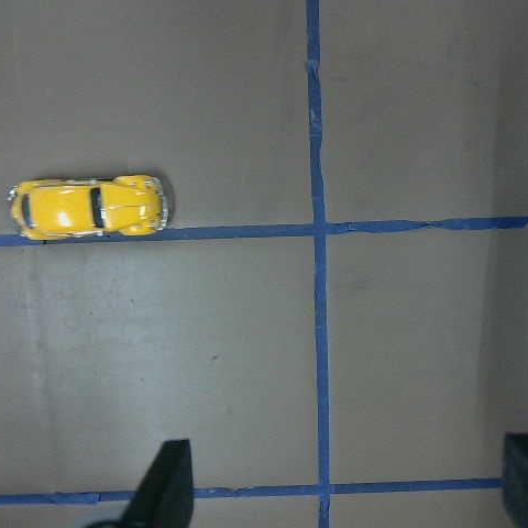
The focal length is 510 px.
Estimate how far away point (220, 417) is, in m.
0.457
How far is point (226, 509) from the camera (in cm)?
47.2
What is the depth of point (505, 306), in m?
0.442
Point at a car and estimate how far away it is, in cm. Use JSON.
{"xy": [90, 208], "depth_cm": 39.8}
